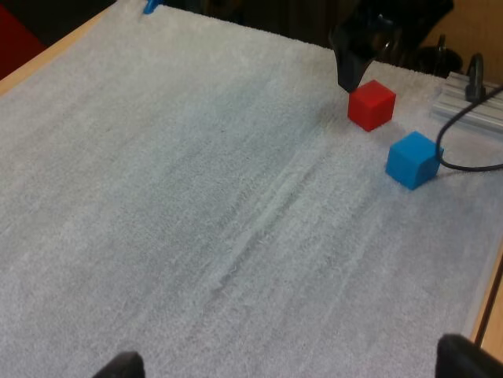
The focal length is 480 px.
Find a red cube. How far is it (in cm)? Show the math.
Location: (371, 104)
Edge pixels: (357, 124), (384, 86)
Size in the image = √((384 - 357)² + (124 - 86)²) = 47 px
Actual size ≈ 5.4 cm
Distance = focal length · actual size / size in the image = 480 · 5.4 / 47 = 55.1 cm
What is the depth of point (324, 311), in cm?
43.0
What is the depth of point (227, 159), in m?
0.566
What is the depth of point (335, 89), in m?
0.637
